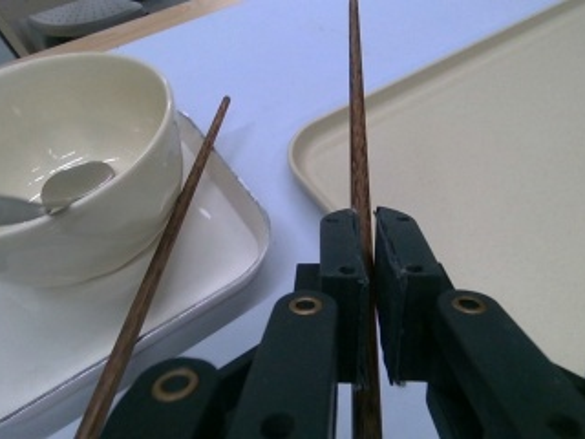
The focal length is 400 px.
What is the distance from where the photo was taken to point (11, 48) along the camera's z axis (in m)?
1.15

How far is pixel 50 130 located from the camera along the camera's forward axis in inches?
8.84

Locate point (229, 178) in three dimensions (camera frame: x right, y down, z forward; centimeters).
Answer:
(-3.4, -2.2, 22.0)

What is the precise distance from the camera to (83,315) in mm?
189

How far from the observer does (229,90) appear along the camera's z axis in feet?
0.97

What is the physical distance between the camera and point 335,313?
68 millimetres

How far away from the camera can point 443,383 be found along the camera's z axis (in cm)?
7.0

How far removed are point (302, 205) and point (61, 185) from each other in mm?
127

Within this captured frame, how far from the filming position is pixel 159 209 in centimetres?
18.0

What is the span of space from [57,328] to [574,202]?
0.847 feet

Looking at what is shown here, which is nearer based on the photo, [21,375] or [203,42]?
[21,375]

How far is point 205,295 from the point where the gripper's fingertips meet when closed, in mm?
99

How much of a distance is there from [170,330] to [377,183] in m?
0.13

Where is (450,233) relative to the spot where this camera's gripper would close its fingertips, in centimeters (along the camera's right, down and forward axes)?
(6.0, -0.1, 7.9)

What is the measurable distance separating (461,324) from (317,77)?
260 millimetres

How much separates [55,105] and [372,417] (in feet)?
0.73

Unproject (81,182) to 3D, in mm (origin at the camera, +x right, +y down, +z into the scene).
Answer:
(-111, -20, 218)

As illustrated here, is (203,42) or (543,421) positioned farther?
(203,42)

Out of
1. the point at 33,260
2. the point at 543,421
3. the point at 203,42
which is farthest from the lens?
the point at 203,42

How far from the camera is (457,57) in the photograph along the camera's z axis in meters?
0.27

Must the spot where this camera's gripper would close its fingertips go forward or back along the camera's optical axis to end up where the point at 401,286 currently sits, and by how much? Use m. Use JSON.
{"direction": "back", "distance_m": 0.037}

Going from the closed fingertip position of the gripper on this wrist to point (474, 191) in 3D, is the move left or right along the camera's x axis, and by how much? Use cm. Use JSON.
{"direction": "right", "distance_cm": 7.9}

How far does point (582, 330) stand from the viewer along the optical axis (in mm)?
154

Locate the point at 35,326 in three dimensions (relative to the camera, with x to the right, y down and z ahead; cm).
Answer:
(-11.6, 4.9, 18.9)

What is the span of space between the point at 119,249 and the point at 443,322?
0.478ft

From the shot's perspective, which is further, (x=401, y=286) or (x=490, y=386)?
(x=401, y=286)

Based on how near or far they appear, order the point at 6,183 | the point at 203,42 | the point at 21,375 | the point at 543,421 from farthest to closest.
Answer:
the point at 203,42 → the point at 6,183 → the point at 21,375 → the point at 543,421
